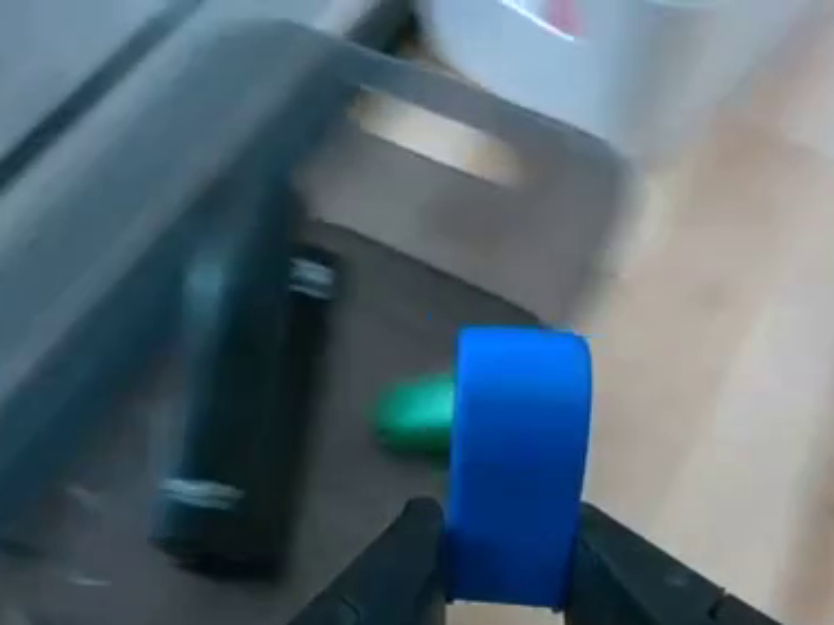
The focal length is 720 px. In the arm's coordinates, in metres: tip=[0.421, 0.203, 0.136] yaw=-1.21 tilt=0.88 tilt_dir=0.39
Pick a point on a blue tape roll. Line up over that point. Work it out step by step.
Blue tape roll: at (514, 463)
Going straight down, the gripper lands at: (504, 534)
Gap right in the picture ≈ 0.001 m
Gap up in the picture ≈ 0.002 m
Picture right, in the arm's axes = (cos(yaw), sin(yaw)) = (cos(-1.21), sin(-1.21)) = (0.353, -0.936)
Picture up, in the arm's axes = (-sin(yaw), cos(yaw)) = (0.936, 0.353)
Move = gap right · picture right + gap up · picture up = 0.001 · (0.353, -0.936) + 0.002 · (0.936, 0.353) = (0.002, 0.000) m
New position = tip + move = (0.421, 0.203) + (0.002, 0.000) = (0.423, 0.203) m
Distance to move = √(0.002² + 0.000²) = 0.002 m
Lined up before the move (within 0.02 m)? 0.002 < 0.02, so yes
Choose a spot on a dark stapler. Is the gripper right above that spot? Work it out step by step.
Dark stapler: at (243, 423)
Going straight down, the gripper lands at: (504, 534)
Gap right in the picture ≈ -0.074 m
Gap up in the picture ≈ 0.071 m
Picture right, in the arm's axes = (cos(yaw), sin(yaw)) = (cos(-1.21), sin(-1.21)) = (0.353, -0.936)
Picture up, in the arm's axes = (-sin(yaw), cos(yaw)) = (0.936, 0.353)
Move = gap right · picture right + gap up · picture up = -0.074 · (0.353, -0.936) + 0.071 · (0.936, 0.353) = (0.040, 0.094) m
New position = tip + move = (0.421, 0.203) + (0.040, 0.094) = (0.461, 0.297) m
Distance to move = √(0.040² + 0.094²) = 0.102 m
Lined up (within 0.02 m)? 0.102 ≥ 0.02, so no
